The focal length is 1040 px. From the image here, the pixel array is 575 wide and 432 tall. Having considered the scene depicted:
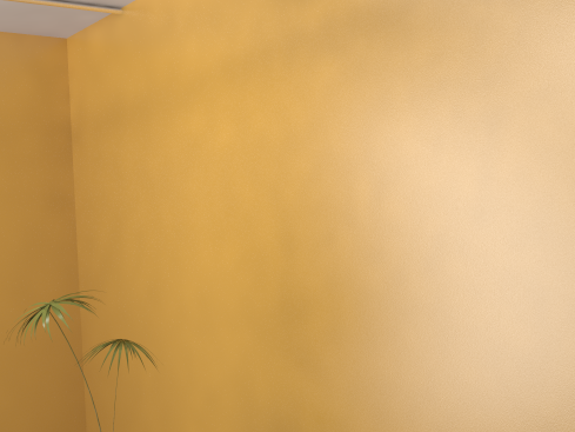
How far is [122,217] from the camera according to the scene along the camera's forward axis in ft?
30.3

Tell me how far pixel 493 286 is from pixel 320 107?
1869 mm

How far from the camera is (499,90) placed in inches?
231

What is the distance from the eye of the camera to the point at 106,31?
9456mm

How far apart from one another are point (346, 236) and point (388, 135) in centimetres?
76

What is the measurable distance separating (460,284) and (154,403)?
362cm

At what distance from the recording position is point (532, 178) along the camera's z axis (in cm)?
570

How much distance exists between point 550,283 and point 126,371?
465 cm

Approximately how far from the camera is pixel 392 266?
6562mm

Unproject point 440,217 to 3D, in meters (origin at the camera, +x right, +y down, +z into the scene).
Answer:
(0.91, 0.00, 6.24)

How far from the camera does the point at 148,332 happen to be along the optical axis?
888 cm

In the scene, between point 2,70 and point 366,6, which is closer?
point 366,6

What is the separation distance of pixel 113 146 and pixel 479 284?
4.40 m

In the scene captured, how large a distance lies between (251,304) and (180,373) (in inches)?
45.2

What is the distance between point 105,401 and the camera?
9488mm

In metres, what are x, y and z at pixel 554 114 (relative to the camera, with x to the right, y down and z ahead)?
(1.42, -0.54, 5.57)

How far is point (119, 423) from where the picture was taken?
929cm

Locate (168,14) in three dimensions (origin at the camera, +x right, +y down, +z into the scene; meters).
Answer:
(-0.99, -1.68, 8.61)

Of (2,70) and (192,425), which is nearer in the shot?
(192,425)

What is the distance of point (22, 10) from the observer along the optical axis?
9.05 meters

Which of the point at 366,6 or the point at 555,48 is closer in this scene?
the point at 555,48

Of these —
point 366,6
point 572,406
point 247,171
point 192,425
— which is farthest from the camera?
point 192,425

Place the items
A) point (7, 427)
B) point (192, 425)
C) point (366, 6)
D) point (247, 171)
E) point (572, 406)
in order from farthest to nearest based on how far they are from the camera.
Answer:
1. point (7, 427)
2. point (192, 425)
3. point (247, 171)
4. point (366, 6)
5. point (572, 406)
